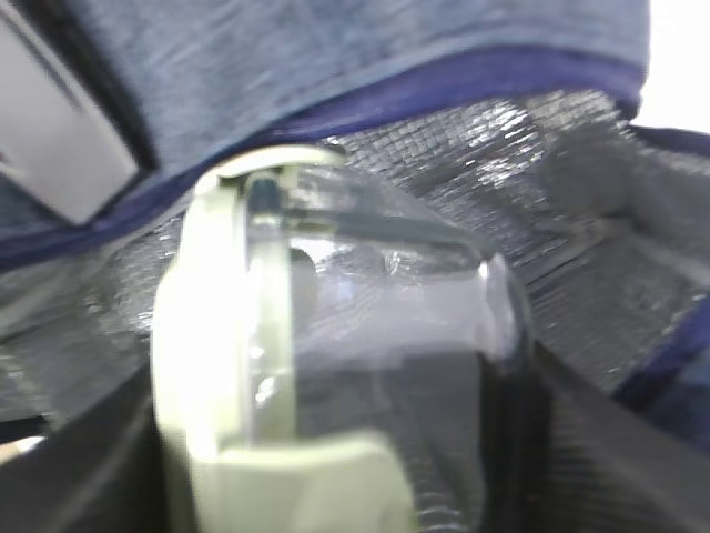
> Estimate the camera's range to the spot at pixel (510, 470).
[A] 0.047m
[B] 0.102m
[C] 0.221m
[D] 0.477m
B
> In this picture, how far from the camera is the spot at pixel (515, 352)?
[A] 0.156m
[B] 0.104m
B
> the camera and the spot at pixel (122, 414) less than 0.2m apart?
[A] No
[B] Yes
B
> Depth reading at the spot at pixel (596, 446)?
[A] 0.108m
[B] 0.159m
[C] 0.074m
C
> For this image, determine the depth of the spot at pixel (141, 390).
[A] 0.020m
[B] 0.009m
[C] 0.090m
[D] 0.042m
C
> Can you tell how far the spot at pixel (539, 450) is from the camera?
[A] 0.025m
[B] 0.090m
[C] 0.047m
B
